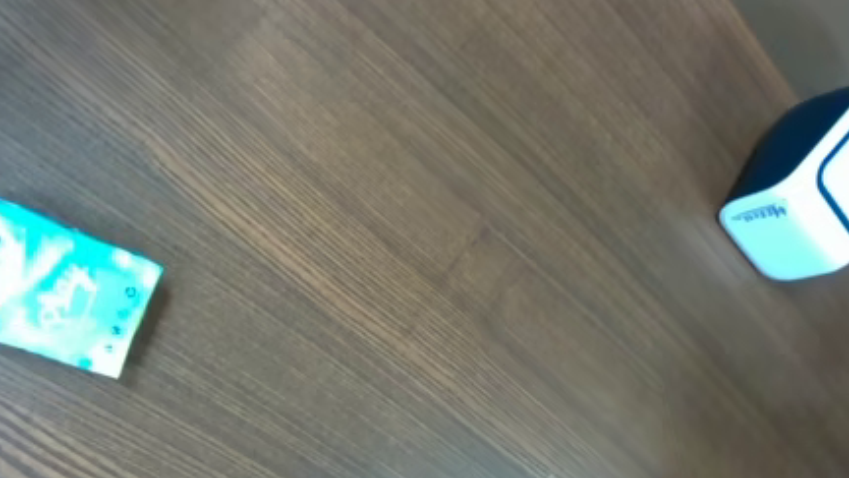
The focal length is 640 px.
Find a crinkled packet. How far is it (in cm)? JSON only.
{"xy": [42, 290], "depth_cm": 25.1}
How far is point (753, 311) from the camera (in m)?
0.486
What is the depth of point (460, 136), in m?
0.373
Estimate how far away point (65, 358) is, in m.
0.259
